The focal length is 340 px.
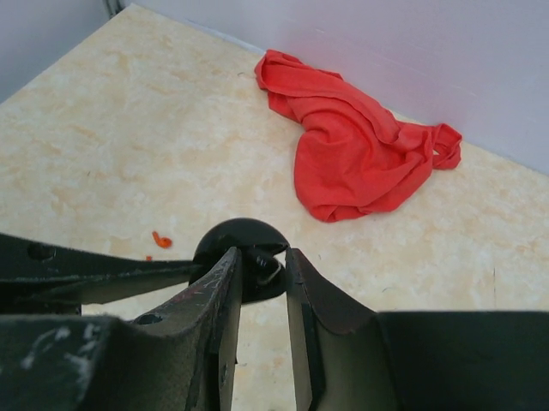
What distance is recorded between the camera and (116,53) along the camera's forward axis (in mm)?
639

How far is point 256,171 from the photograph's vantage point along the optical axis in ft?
1.776

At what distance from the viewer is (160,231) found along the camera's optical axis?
1.565 ft

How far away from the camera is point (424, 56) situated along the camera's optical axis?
0.541 meters

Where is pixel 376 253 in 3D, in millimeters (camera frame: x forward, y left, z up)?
(494, -150, -67)

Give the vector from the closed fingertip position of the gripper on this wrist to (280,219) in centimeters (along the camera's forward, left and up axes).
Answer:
(35.6, -1.3, 0.3)

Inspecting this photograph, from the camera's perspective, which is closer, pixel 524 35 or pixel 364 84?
pixel 524 35

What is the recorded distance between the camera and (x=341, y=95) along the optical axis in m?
0.514

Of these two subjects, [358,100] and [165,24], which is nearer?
[358,100]

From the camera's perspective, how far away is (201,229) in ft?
1.590

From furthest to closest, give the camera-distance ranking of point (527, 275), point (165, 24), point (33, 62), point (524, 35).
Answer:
1. point (165, 24)
2. point (33, 62)
3. point (527, 275)
4. point (524, 35)

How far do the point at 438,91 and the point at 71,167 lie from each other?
0.615 m

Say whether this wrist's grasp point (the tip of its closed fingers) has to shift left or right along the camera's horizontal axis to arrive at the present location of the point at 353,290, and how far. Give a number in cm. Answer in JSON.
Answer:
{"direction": "right", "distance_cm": 11.4}

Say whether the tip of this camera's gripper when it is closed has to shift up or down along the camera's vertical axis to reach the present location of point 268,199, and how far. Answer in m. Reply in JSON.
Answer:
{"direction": "up", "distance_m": 0.034}

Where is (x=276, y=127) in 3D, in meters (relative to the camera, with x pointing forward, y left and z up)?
(0.590, -0.004, 0.142)

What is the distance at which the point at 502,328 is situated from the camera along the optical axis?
1.34 inches

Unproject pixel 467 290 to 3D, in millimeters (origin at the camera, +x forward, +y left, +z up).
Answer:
(481, -278, -119)

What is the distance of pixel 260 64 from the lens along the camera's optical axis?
0.607 m

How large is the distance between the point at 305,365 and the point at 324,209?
415 mm

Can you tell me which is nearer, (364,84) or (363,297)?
(363,297)

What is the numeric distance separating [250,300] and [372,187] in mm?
365

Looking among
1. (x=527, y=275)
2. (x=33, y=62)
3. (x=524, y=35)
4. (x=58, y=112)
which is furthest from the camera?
(x=33, y=62)

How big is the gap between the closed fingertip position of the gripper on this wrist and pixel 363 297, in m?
0.352

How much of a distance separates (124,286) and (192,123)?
1.512 ft

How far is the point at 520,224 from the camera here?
0.546 meters

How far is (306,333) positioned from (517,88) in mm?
608

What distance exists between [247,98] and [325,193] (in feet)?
0.833
